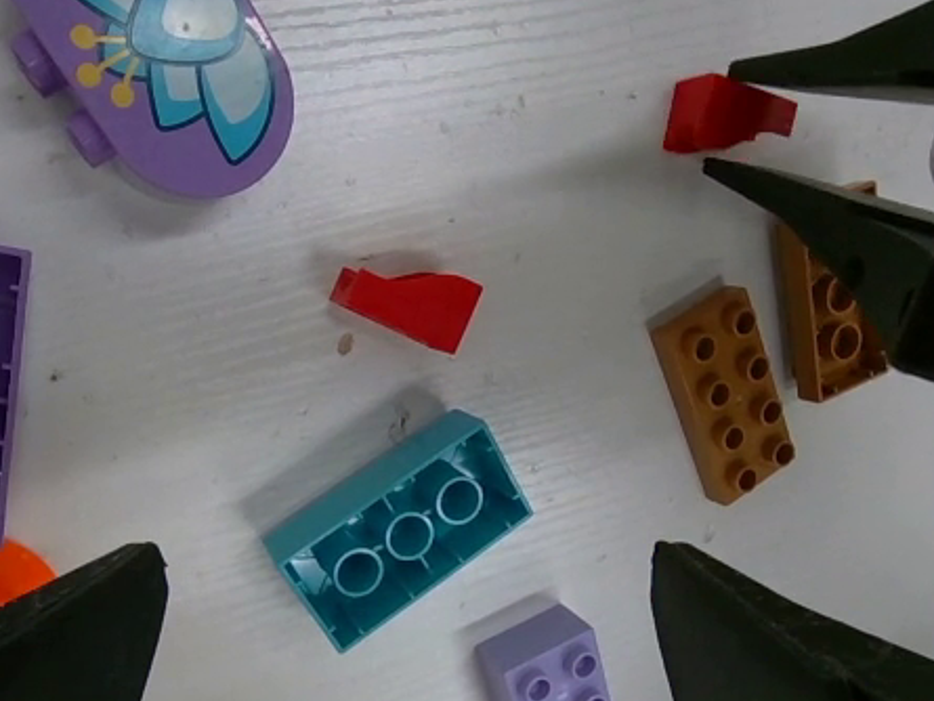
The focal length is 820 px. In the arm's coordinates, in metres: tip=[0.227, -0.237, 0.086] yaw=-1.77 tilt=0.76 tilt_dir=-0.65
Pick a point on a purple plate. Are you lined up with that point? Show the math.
Purple plate: at (160, 45)
Going straight down, the gripper lands at: (304, 474)
Offset right in the image ≈ -0.032 m
Offset up in the image ≈ 0.093 m
Image right, in the arm's axes = (cos(yaw), sin(yaw)) = (cos(-1.77), sin(-1.77)) = (-0.198, -0.980)
Image up, in the arm's axes = (-sin(yaw), cos(yaw)) = (0.980, -0.198)
Move = offset right * image right + offset up * image up = -0.032 * (-0.198, -0.980) + 0.093 * (0.980, -0.198) = (0.097, 0.013) m
Target = tip + move = (0.227, -0.237) + (0.097, 0.013) = (0.324, -0.224) m
Length of the move = sqrt(0.097^2 + 0.013^2) = 0.098 m
Lined up (within 0.02 m)? 0.098 >= 0.02, so no
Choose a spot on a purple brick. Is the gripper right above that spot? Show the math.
Purple brick: at (542, 668)
Going straight down, the gripper lands at: (304, 474)
Offset right in the image ≈ 0.065 m
Offset up in the image ≈ -0.062 m
Image right, in the arm's axes = (cos(yaw), sin(yaw)) = (cos(-1.77), sin(-1.77)) = (-0.198, -0.980)
Image up, in the arm's axes = (-sin(yaw), cos(yaw)) = (0.980, -0.198)
Move = offset right * image right + offset up * image up = 0.065 * (-0.198, -0.980) + (-0.062) * (0.980, -0.198) = (-0.074, -0.051) m
Target = tip + move = (0.227, -0.237) + (-0.074, -0.051) = (0.153, -0.288) m
Length of the move = sqrt((-0.074)^2 + (-0.051)^2) = 0.090 m
Lined up (within 0.02 m)? 0.090 >= 0.02, so no
